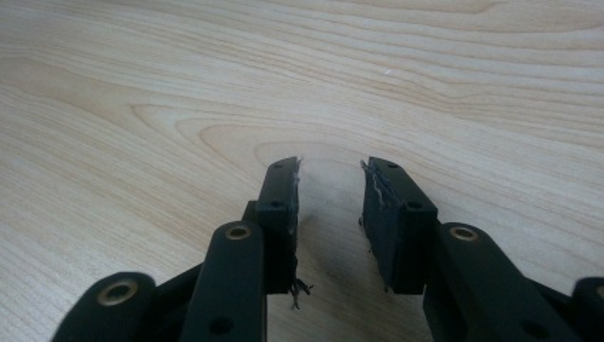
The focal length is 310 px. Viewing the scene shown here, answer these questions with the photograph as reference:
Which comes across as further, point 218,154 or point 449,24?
point 449,24

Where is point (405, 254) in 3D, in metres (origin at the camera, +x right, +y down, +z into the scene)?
(0.025, 0.020, 0.074)

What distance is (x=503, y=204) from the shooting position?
0.108 metres

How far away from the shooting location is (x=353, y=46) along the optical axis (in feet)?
0.528

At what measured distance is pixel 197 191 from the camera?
5.05 inches

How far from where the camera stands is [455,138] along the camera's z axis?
12.4cm

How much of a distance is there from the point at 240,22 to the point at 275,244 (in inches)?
6.26

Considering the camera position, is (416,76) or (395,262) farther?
(416,76)

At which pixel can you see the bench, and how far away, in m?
[214, 86], 0.160 m

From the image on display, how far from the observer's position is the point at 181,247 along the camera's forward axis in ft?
0.381

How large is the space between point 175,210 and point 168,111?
0.057 metres

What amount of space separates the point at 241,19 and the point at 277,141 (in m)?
0.098

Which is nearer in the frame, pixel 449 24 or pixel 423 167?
pixel 423 167

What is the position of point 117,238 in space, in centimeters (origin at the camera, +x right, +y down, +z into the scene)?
(-7.3, 2.7, 12.1)

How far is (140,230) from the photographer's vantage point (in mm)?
122

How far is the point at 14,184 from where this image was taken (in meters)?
0.143

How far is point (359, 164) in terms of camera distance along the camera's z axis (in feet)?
0.408
